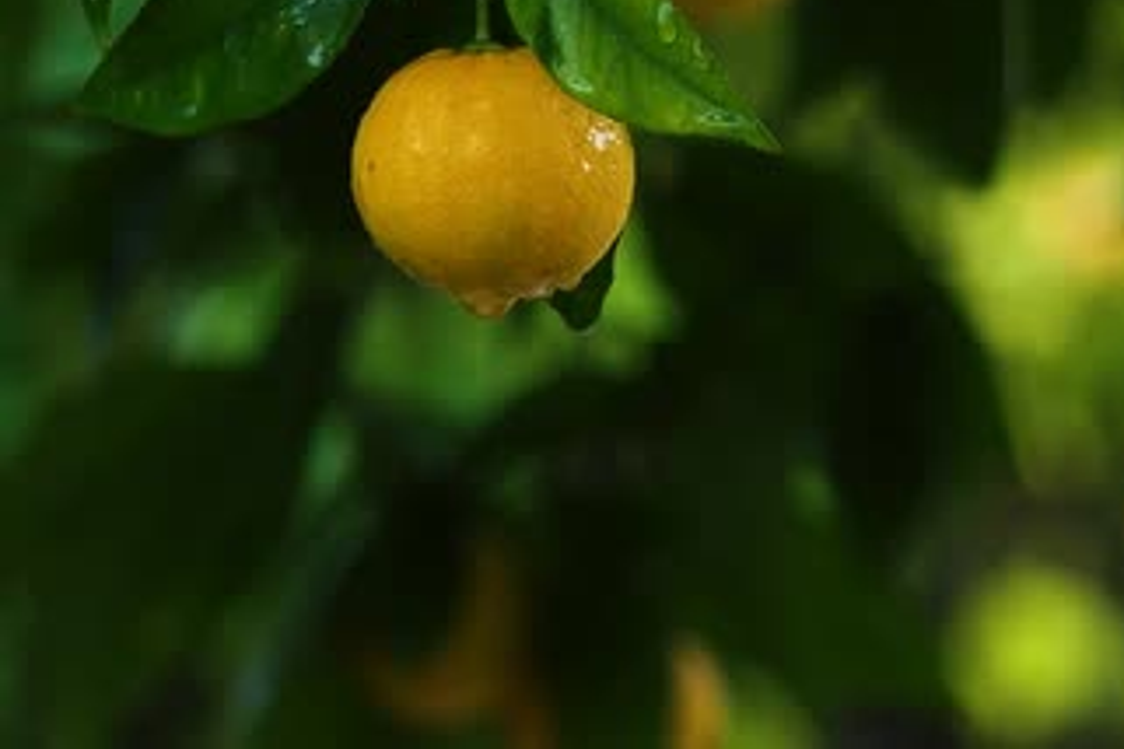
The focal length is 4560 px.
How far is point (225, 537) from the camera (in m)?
1.58
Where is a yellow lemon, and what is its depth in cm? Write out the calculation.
Location: (488, 176)
Opposite edges: (358, 124), (621, 229)
Apparent span = sqrt((621 - 358)^2 + (229 - 124)^2) = 283 px
True span: about 6.5 cm
Depth = focal length * true span / apparent span = 4560 * 6.5 / 283 = 104.7 cm
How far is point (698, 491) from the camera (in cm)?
160.8
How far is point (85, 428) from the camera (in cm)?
160.1
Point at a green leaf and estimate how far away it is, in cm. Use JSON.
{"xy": [250, 19], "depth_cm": 106.7}
